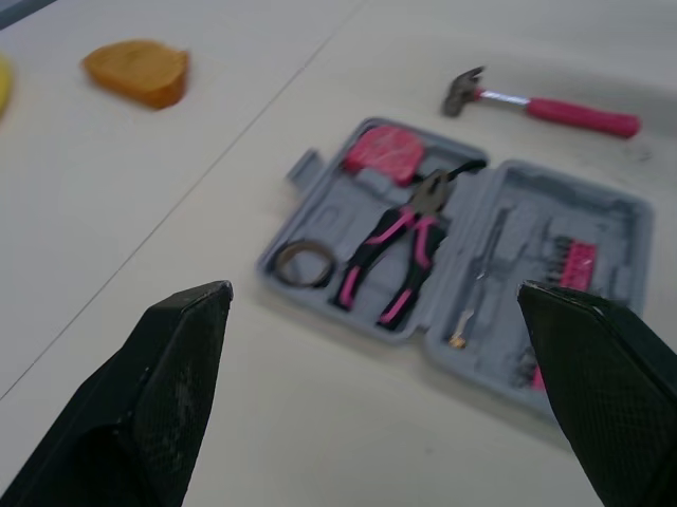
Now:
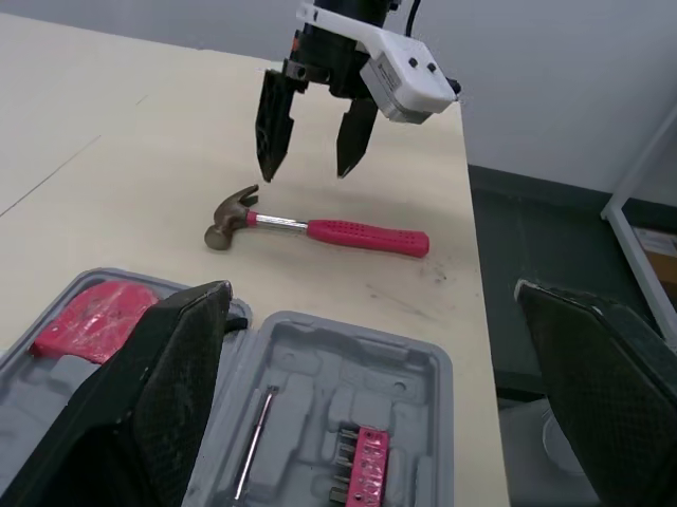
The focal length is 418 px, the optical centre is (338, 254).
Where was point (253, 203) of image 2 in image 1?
[478, 82]
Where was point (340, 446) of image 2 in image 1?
[556, 250]
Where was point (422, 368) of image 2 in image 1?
[624, 215]
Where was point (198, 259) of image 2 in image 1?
[437, 121]
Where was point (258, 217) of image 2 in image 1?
[484, 93]
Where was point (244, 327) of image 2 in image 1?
[483, 166]
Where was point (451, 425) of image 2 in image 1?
[648, 252]
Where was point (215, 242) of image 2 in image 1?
[449, 110]
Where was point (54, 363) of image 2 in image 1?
[358, 172]
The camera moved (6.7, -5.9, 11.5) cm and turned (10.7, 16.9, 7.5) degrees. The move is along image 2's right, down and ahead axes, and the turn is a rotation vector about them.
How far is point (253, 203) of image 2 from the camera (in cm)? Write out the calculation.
Same point in image 1: (478, 82)
Lens distortion: small
Corrected for the turn = (478, 82) rotated by (-10.7, -16.9, -7.5) degrees = (330, 166)
Disparity in x = 330 - 253 = 77 px
Pixels from centre = 330 - 338 = -8 px
Depth = (focal length * move right - pixels from centre * move ahead) / disparity = (418 * 6.7 - (-8) * 11.5) / 77 = (2800.6 - (-92)) / 77 = 2892.6 / 77 = 37.6 cm
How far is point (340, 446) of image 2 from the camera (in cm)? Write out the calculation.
Same point in image 1: (556, 250)
Lens distortion: small
Corrected for the turn = (556, 250) rotated by (-10.7, -16.9, -7.5) degrees = (421, 307)
Disparity in y = 307 - 446 = -139 px
Pixels from centre = 307 - 254 = 53 px
Depth = (focal length * move down - pixels from centre * move ahead) / disparity = (418 * (-5.9) - 53 * 11.5) / (-139) = (-2466.2 - 609.5) / (-139) = -3075.7 / (-139) = 22.1 cm
